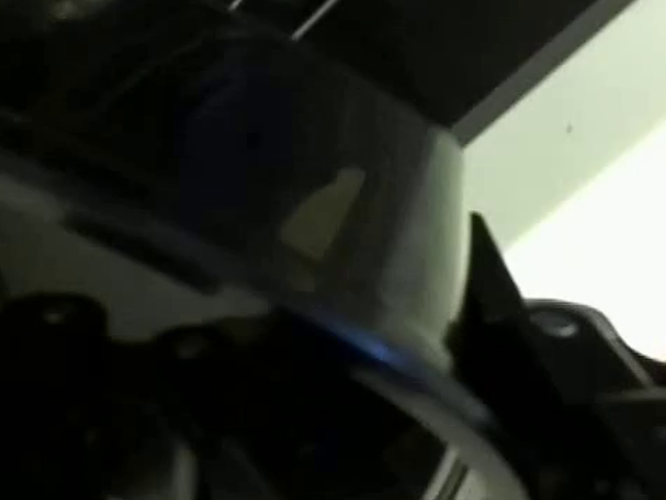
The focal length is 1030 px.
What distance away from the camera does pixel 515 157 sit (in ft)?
0.955

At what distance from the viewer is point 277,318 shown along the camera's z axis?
0.111m

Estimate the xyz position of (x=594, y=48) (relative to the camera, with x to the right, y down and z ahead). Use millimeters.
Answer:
(70, -54, 283)

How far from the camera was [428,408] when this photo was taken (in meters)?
0.106

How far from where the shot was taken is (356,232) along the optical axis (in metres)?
0.122

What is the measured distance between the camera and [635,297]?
1.073 ft

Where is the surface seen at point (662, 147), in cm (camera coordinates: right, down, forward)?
(8.5, -2.7, 27.7)

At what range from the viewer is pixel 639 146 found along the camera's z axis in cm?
27.3

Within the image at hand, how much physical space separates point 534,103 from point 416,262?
6.88 inches

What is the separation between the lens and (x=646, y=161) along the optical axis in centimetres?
27.9

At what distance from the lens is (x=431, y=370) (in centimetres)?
11.1

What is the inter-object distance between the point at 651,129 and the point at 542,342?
15.8 centimetres

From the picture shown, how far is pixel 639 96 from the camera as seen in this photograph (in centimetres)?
27.3

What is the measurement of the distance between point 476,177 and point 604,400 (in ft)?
0.632

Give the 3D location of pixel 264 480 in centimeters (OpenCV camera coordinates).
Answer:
(-0.7, 2.2, 10.0)
